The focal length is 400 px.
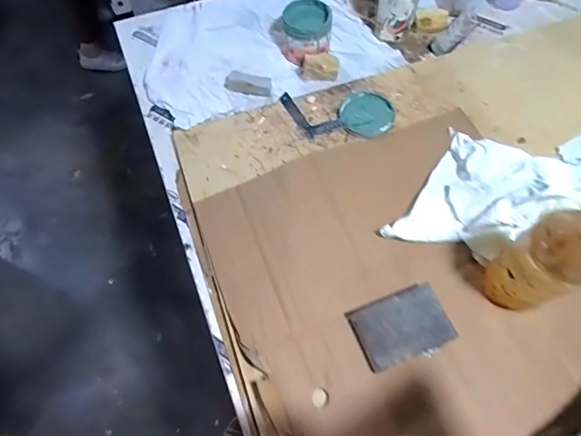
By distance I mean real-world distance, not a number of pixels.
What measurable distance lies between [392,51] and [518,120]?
0.786 ft

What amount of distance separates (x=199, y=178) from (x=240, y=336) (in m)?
0.23

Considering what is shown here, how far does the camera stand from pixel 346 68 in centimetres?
68.4

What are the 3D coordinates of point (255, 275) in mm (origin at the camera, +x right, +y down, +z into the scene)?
(-44, 73, 508)

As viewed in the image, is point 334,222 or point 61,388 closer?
point 334,222

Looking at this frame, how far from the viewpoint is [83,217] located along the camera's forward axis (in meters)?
1.52

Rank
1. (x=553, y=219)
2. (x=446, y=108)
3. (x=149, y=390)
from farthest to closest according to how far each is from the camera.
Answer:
1. (x=149, y=390)
2. (x=446, y=108)
3. (x=553, y=219)

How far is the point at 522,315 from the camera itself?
1.547 feet

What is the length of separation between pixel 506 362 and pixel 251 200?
35.9 centimetres

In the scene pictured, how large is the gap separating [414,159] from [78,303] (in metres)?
1.29

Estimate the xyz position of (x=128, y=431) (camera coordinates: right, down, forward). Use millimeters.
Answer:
(-485, 638, 1204)

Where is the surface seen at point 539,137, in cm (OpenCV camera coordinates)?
(37.2, -12.0, 60.3)

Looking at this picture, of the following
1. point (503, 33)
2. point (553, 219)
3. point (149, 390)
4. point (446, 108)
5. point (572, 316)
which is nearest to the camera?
point (553, 219)

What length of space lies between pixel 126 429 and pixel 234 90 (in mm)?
1079

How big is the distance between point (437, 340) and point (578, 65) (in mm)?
537

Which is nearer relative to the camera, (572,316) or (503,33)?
(572,316)

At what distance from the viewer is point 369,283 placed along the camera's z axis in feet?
1.62

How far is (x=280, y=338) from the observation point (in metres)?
0.47

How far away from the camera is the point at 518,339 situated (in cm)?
45.6

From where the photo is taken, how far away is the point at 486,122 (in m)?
0.62

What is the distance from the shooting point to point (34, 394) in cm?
126.1

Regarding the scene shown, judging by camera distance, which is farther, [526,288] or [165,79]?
[165,79]

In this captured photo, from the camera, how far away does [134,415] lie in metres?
1.23
